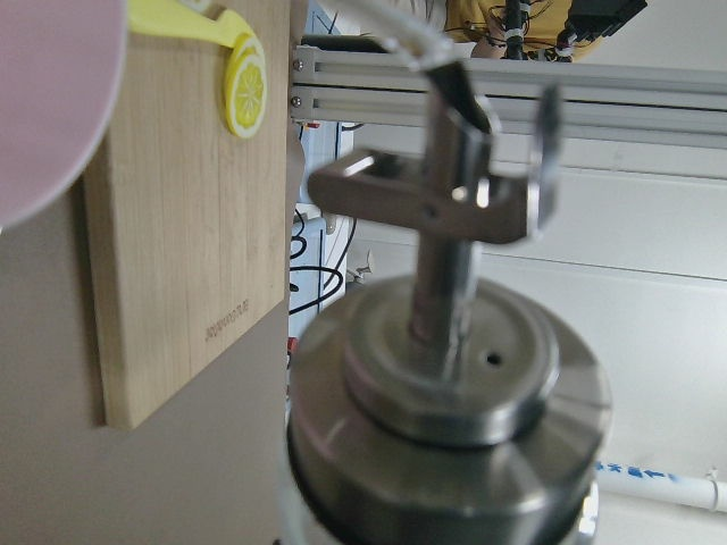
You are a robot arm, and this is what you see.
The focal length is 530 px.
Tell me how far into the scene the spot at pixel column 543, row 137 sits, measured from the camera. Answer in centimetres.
12.5 centimetres
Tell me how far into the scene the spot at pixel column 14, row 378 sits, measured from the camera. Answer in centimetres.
23.2 centimetres
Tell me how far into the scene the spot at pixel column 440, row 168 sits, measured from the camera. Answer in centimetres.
12.3 centimetres
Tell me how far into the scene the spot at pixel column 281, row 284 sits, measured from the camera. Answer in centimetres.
50.3 centimetres
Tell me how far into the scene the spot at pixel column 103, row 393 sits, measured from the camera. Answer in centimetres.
29.0 centimetres
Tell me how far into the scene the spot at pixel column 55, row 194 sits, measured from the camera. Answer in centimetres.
8.5 centimetres
